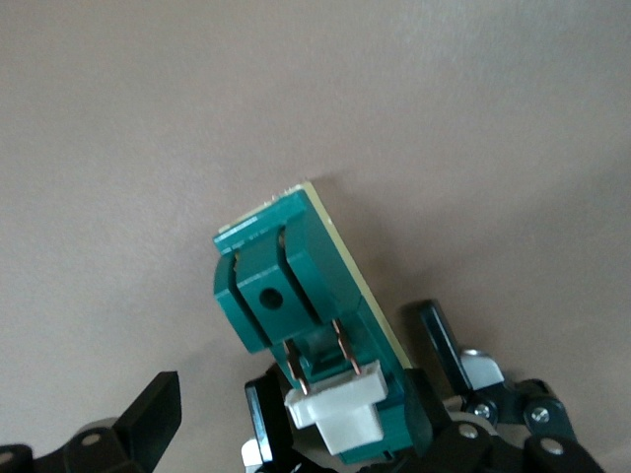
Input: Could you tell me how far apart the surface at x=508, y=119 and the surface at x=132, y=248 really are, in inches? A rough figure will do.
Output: 7in.
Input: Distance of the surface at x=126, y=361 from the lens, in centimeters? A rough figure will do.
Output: 21cm.
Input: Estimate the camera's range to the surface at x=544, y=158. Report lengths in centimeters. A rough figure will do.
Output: 15cm.
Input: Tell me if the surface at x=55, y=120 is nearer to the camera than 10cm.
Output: No.
